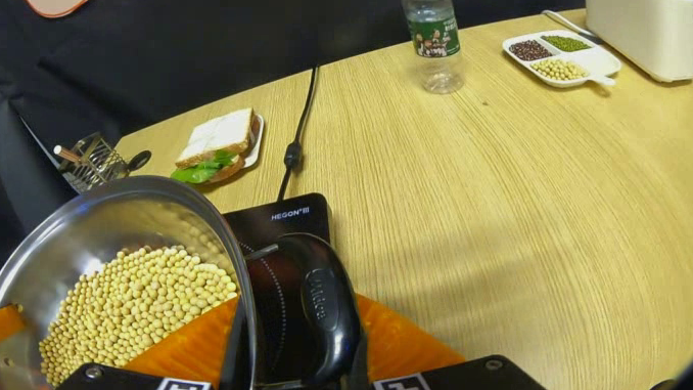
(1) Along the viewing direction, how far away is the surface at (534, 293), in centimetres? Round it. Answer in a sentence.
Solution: The surface at (534, 293) has a depth from the camera of 22 centimetres.
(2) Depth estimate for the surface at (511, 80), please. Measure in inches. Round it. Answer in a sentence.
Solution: The range from the camera to the surface at (511, 80) is 16 inches.
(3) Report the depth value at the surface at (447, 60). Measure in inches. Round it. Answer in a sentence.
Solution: The surface at (447, 60) has a depth from the camera of 15 inches.
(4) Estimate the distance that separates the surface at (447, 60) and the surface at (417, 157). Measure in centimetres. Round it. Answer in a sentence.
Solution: The segment joining the surface at (447, 60) and the surface at (417, 157) has a length of 16 centimetres.
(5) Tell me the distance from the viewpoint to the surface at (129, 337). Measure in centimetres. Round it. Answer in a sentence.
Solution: The camera sees the surface at (129, 337) at a depth of 16 centimetres.
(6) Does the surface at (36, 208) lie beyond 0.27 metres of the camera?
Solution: Yes
